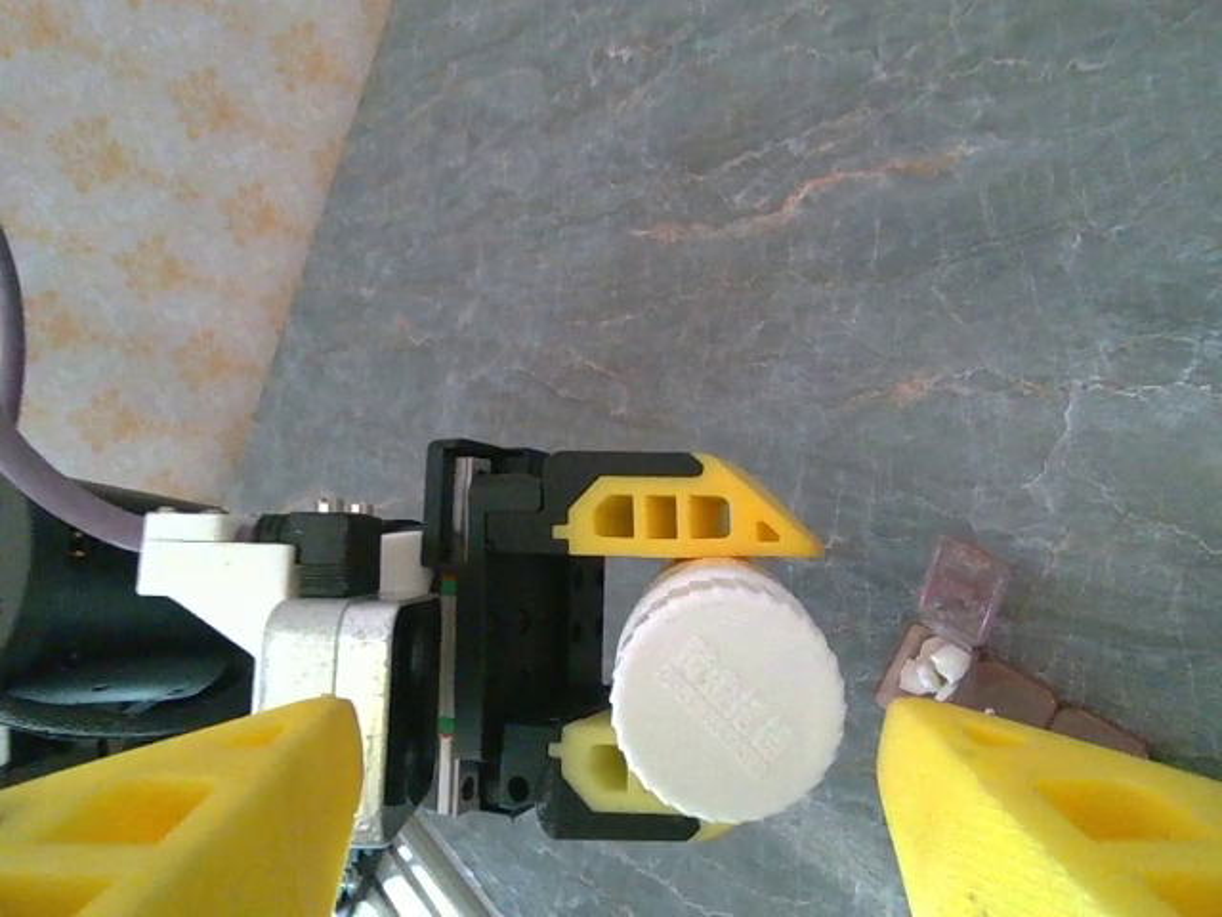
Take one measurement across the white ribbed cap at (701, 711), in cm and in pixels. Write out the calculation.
Physical span ≈ 4.1 cm
Edges: (632, 770), (811, 621)
Span in pixels = sqrt((811 - 632)^2 + (770 - 621)^2) = 233 px
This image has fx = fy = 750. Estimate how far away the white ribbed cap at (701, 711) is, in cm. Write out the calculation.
Distance = focal length * physical span / span in pixels = 750 * 4.1 / 233 = 13.2 cm
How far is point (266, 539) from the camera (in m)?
0.141
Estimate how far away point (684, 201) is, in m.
0.407
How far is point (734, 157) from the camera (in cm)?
39.1
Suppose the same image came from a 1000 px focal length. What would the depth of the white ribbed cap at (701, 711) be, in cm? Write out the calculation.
Distance = focal length * physical span / span in pixels = 1000 * 4.1 / 233 = 17.6 cm
